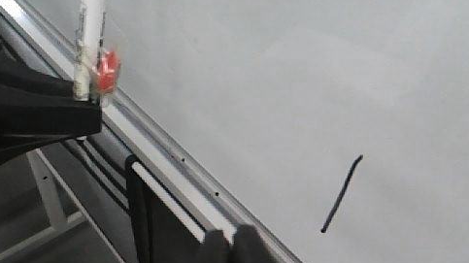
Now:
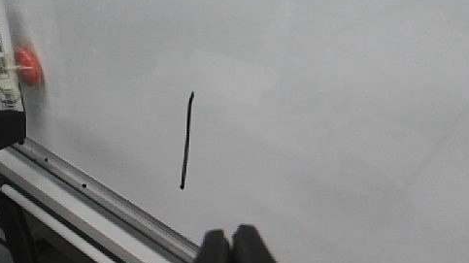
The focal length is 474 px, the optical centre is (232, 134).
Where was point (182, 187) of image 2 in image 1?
[323, 231]
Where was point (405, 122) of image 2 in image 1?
out of view
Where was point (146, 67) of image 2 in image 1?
[311, 114]
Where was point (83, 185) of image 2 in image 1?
[216, 193]
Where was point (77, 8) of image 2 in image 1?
[248, 41]
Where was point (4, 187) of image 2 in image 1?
[135, 165]
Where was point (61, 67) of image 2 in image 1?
[218, 88]
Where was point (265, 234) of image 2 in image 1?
out of view
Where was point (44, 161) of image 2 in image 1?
[181, 160]
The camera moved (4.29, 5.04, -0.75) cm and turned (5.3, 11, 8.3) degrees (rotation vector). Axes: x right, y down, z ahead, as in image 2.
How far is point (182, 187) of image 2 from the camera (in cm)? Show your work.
In image 1: (323, 231)
Lens distortion: small
Corrected for the turn = (323, 231) rotated by (-5.3, -11, -8.3) degrees = (248, 267)
Disparity in y = 267 − 187 = 80 px
Pixels from centre = 267 − 134 = 133 px
Depth = (focal length × move down − pixels from centre × move ahead) / disparity = (474 × 5.04 − 133 × (-0.75)) / 80 = (2388.96 − (-99.75)) / 80 = 2488.71 / 80 = 31.1 cm
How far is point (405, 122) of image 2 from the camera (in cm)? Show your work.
In image 1: out of view, so can't triangulate
Depth ≈ 20.5 cm
